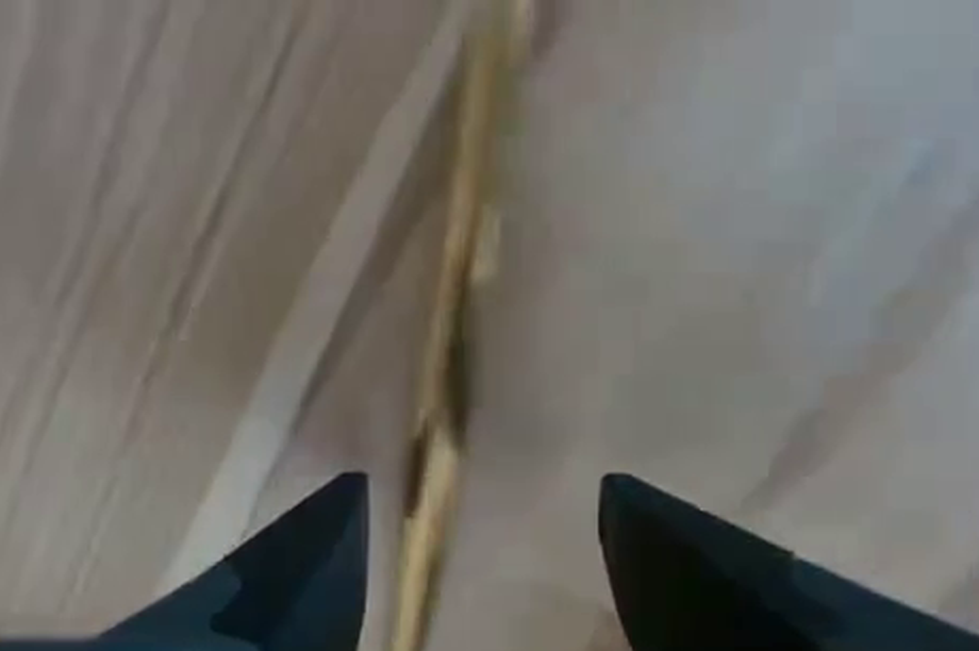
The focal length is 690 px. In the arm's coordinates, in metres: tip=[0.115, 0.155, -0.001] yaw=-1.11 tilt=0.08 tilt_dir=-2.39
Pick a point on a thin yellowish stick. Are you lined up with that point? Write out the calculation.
Thin yellowish stick: at (450, 405)
Going straight down, the gripper lands at: (495, 499)
Offset right in the picture ≈ -0.007 m
Offset up in the picture ≈ 0.017 m
Picture right, in the arm's axes = (cos(yaw), sin(yaw)) = (cos(-1.11), sin(-1.11)) = (0.445, -0.896)
Picture up, in the arm's axes = (-sin(yaw), cos(yaw)) = (0.896, 0.445)
Move = offset right × picture right + offset up × picture up = -0.007 × (0.445, -0.896) + 0.017 × (0.896, 0.445) = (0.012, 0.014) m
Target = tip + move = (0.115, 0.155) + (0.012, 0.014) = (0.127, 0.169) m
Length of the move = √(0.012² + 0.014²) = 0.018 m
Lined up (within 0.02 m)? 0.018 < 0.02, so yes
